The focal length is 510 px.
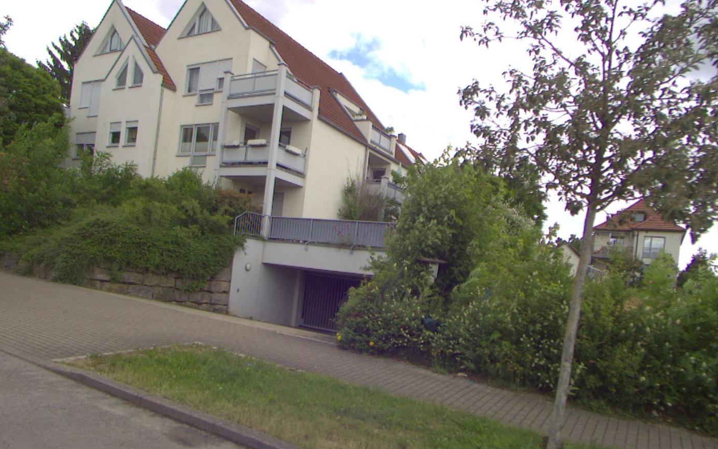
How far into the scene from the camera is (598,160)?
459 cm

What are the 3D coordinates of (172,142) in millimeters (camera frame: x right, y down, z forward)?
(-8766, -3676, 24112)

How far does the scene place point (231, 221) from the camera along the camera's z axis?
721 inches

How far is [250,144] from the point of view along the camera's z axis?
20.2 m

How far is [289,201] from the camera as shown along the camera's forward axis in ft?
71.5

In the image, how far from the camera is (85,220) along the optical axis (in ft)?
51.6

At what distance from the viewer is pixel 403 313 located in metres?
8.56

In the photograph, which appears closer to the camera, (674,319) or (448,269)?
(674,319)

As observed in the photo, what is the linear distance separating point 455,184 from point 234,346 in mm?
5114

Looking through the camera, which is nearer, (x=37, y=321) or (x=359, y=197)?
(x=37, y=321)

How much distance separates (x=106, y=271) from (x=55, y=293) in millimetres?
2732

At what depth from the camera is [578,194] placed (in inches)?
184

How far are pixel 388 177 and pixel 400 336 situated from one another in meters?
19.9

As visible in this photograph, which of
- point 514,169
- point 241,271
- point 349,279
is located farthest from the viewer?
point 349,279

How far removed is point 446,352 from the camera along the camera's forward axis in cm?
790

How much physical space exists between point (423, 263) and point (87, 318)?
248 inches

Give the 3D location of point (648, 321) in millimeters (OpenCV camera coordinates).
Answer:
(3721, 1204, 6515)

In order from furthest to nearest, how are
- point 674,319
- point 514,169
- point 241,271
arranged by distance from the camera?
point 241,271
point 674,319
point 514,169

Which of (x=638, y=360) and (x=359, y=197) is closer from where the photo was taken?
(x=638, y=360)

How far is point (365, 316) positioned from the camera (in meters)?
8.64

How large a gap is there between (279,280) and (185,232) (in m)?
4.71

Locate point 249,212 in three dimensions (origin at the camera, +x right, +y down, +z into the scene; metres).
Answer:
(-4.02, -0.42, 18.57)

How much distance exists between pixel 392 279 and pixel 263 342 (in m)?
2.46
